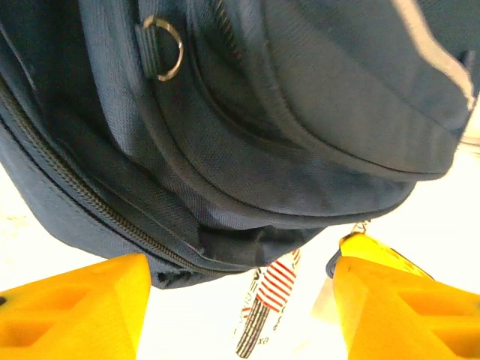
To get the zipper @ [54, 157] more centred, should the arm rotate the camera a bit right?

no

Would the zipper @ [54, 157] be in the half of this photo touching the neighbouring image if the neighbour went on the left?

yes

